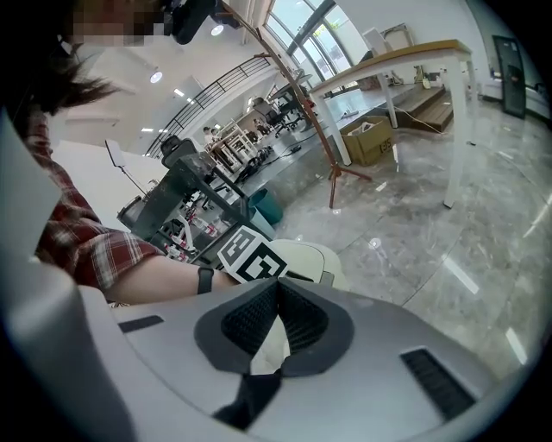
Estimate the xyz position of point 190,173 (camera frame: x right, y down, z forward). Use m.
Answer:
(-0.441, -0.206, 0.562)

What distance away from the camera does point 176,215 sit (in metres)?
0.844

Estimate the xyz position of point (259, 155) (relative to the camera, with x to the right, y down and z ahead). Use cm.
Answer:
(-32.1, -97.5, 202.1)

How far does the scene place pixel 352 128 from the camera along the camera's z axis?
1.079 m

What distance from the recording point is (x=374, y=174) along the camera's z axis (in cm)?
89.8

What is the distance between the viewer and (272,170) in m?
1.363

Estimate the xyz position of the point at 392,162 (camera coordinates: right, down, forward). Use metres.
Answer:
(0.954, -0.443, 0.851)

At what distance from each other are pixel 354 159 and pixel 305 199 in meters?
0.615

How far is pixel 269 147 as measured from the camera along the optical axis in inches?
83.24

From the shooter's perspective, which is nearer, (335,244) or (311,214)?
(335,244)

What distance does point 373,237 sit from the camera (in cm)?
63.0

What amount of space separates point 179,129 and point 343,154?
714.3 centimetres

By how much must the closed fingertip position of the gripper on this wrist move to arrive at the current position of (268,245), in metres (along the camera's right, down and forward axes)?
(-0.007, -0.012, 0.066)

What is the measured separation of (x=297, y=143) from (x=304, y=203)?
90.6 centimetres

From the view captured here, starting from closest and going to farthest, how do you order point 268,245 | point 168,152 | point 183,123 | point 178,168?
point 268,245, point 178,168, point 168,152, point 183,123

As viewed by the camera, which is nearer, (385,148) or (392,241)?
(392,241)

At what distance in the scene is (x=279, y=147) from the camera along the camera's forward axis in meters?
2.045

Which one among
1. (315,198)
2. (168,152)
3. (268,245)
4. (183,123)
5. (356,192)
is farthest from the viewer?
(183,123)

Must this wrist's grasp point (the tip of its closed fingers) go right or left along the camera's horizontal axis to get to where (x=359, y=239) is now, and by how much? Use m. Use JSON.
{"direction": "right", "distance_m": 0.471}

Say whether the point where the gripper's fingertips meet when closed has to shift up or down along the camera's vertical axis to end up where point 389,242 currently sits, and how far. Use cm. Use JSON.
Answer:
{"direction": "down", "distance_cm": 8.8}

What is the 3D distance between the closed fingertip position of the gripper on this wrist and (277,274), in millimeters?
73

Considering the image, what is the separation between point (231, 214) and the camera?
77.6 centimetres

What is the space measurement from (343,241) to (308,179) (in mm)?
773

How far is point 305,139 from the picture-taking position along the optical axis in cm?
148.7

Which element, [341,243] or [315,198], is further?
[315,198]

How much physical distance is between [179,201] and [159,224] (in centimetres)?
23.2

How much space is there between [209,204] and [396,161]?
2.461m
